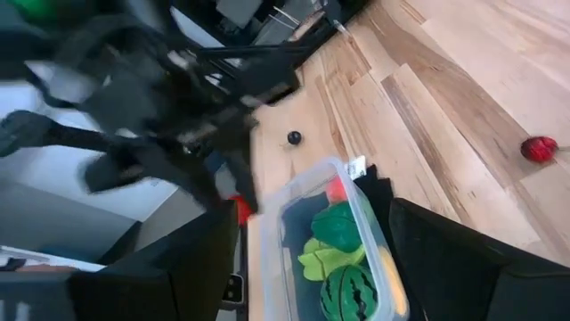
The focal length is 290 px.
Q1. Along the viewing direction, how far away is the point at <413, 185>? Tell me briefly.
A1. Approximately 31.6 centimetres.

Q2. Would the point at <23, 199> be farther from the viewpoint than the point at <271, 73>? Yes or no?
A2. Yes

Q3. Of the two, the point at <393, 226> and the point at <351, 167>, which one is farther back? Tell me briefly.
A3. The point at <351, 167> sits farther back.

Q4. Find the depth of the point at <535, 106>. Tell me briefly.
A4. 26.3 centimetres, roughly.

